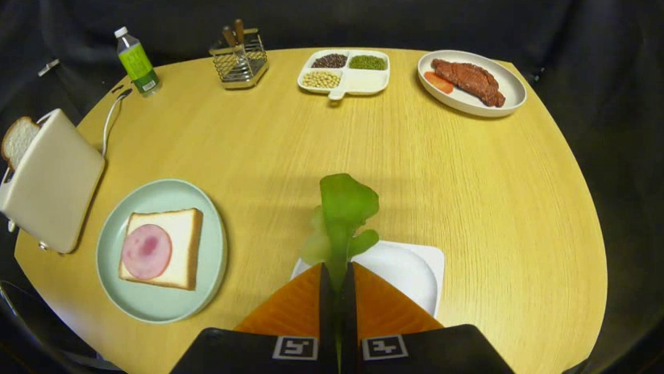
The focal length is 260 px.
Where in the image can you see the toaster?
[54,181]

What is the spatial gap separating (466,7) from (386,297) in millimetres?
663

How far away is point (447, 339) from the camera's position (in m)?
0.066

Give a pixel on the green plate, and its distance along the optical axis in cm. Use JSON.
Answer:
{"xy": [140, 301], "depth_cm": 21.5}

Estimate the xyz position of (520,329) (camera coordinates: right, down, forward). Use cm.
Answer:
(17.7, 16.6, 16.8)

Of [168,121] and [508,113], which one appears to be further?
[168,121]

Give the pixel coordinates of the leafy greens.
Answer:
(343,214)

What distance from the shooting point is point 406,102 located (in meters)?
0.389

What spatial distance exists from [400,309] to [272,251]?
0.187m

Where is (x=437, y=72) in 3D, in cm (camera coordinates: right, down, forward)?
(18.2, -22.5, 39.0)

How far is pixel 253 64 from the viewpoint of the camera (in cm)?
44.5

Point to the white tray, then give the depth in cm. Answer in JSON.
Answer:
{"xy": [410, 269], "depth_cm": 22.4}

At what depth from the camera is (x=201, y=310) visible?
220 millimetres

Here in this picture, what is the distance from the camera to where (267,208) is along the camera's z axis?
295mm

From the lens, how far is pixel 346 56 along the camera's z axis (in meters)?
0.457

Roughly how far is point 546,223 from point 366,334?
283 millimetres

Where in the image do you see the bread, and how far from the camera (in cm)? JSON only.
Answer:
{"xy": [176, 247], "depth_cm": 24.3}

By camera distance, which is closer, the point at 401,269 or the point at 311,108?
the point at 401,269

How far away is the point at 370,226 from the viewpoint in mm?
268

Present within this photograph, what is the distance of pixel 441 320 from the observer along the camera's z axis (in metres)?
0.196

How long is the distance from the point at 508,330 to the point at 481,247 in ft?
0.363

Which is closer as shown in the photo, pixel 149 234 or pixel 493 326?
pixel 493 326
